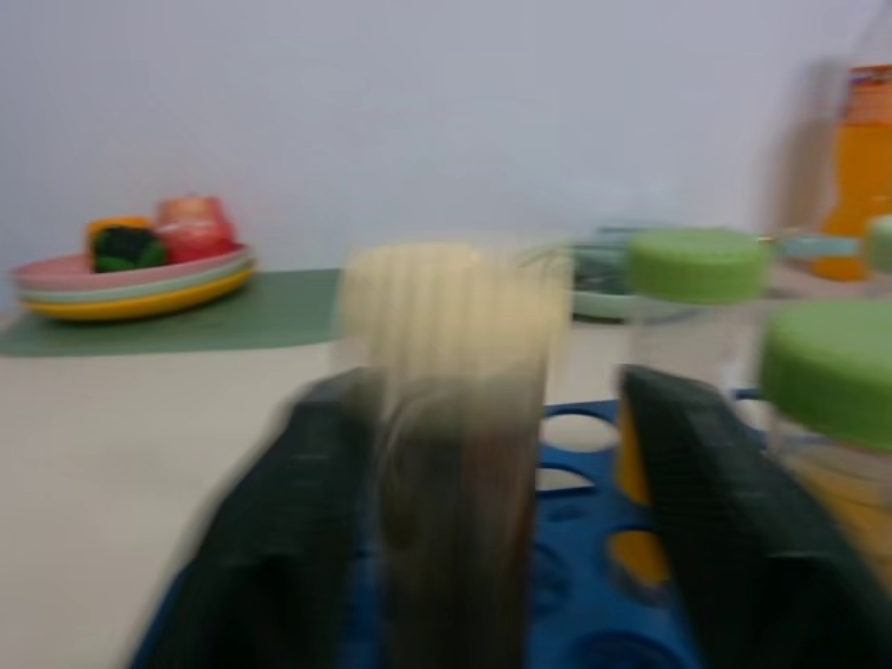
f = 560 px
Query: What's the green cap seen at 694,265's width? [m] Format: JSON
Result: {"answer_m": 0.031}
Query: Depth estimate for the green cap seen at 694,265, please. [m] Format: JSON
Result: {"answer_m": 0.128}
